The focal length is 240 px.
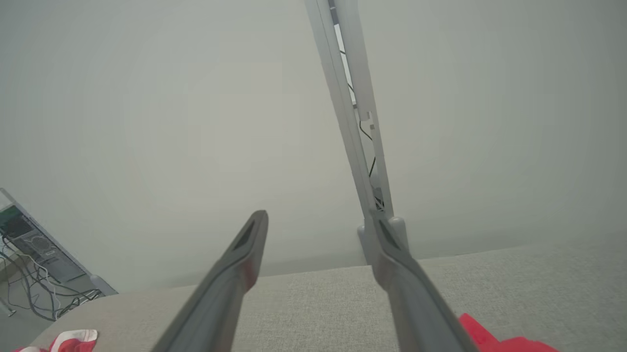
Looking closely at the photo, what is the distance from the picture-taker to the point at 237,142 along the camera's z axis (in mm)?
521

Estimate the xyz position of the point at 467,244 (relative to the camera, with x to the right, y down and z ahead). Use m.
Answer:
(0.371, 0.119, 0.571)

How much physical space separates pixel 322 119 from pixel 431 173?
0.834ft

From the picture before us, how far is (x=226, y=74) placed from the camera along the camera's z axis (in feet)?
1.479

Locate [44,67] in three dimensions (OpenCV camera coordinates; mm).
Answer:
(-575, -275, 483)

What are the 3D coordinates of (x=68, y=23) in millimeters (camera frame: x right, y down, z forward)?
(-469, -330, 433)

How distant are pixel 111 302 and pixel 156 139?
1.135ft

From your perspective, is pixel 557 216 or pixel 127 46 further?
pixel 557 216

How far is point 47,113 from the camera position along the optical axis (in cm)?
54.3

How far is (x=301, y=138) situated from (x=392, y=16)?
0.827ft

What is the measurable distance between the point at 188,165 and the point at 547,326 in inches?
25.51

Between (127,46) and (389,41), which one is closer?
(389,41)

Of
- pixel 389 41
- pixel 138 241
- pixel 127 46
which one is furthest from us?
pixel 138 241

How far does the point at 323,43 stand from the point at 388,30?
0.108m

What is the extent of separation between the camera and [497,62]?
376 millimetres

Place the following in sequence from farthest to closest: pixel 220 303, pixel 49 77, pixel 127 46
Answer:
1. pixel 49 77
2. pixel 127 46
3. pixel 220 303

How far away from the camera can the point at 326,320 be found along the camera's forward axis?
266 millimetres

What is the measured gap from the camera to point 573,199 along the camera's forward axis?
47.4 centimetres

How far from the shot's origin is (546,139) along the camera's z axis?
1.387ft

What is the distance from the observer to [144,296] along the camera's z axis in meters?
0.425

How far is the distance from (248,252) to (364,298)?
238 mm

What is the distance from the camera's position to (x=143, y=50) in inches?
17.54

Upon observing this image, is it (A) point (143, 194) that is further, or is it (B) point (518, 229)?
(A) point (143, 194)
